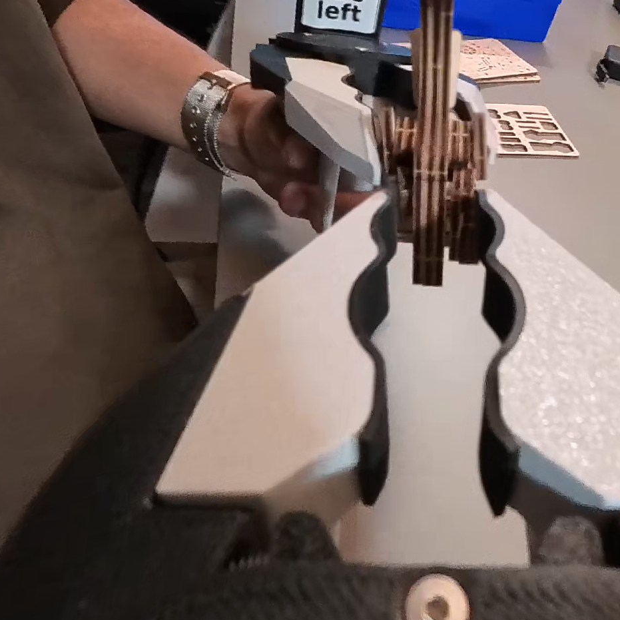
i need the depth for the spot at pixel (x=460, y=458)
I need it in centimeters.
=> 25.5cm, roughly.
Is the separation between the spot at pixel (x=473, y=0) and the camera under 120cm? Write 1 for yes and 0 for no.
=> 1
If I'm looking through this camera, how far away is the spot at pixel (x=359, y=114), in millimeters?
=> Roughly 161mm from the viewpoint.
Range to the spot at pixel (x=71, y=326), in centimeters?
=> Looks like 27.0cm.
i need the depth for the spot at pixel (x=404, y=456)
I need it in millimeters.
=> The camera is 257mm from the spot at pixel (x=404, y=456).
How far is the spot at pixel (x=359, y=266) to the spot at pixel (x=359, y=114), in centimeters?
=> approx 7.9cm
